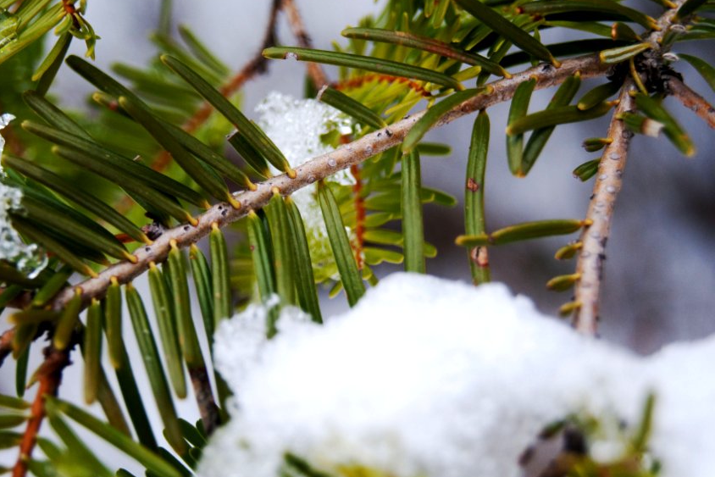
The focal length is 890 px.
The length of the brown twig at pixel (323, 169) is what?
around 9.5 cm

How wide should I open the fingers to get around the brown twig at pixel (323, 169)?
around 0.3 cm

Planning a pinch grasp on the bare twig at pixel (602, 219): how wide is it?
around 0.3 cm

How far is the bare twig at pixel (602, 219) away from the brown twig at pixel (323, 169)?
around 4.3 cm

